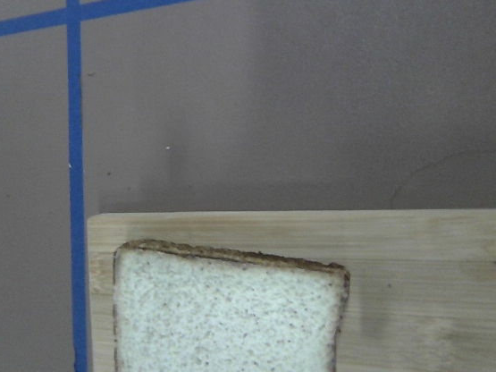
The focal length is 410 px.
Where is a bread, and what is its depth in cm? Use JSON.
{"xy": [198, 308], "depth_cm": 18.4}
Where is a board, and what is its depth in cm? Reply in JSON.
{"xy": [421, 311], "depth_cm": 16.8}
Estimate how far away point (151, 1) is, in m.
0.232
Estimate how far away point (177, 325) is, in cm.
18.8
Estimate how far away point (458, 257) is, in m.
0.163
